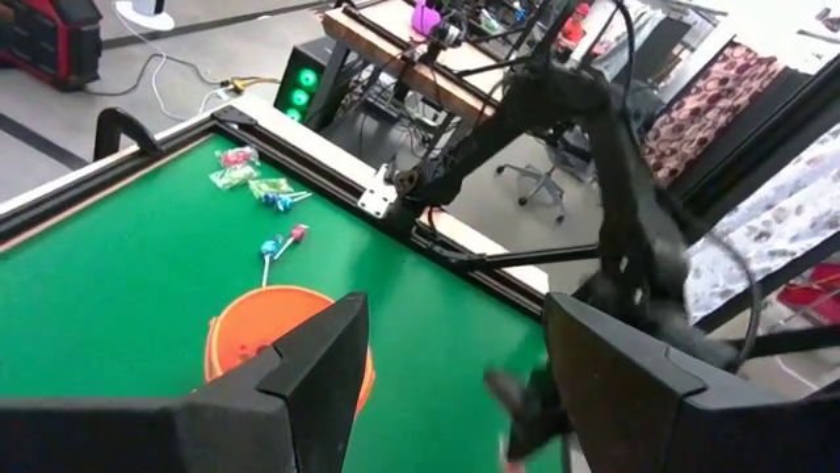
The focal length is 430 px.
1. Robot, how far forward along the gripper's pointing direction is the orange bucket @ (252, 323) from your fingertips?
28.0cm
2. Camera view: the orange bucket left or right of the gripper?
Left
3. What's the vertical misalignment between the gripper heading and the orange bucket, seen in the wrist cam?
Down: 17.2cm
